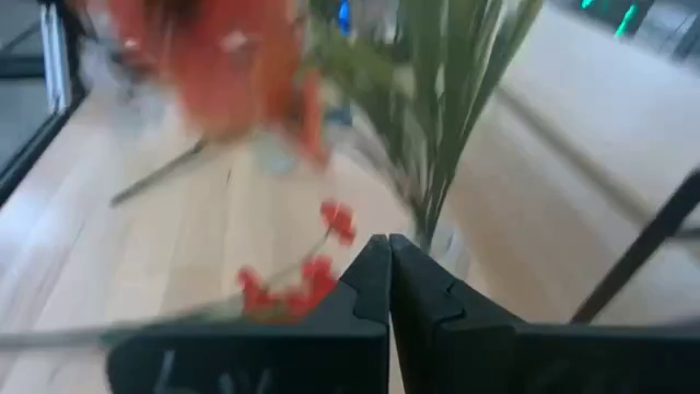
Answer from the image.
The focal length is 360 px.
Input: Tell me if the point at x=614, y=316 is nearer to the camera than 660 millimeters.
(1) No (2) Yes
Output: (2) Yes
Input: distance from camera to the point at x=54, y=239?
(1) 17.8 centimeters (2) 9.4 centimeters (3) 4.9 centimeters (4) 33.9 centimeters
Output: (4) 33.9 centimeters
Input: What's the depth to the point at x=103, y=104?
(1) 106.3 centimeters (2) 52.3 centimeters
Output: (2) 52.3 centimeters
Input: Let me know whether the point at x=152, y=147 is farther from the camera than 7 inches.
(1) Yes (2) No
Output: (1) Yes
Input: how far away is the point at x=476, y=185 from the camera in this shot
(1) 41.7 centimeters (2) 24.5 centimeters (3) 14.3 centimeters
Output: (1) 41.7 centimeters
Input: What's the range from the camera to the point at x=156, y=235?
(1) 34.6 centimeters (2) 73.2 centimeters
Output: (1) 34.6 centimeters
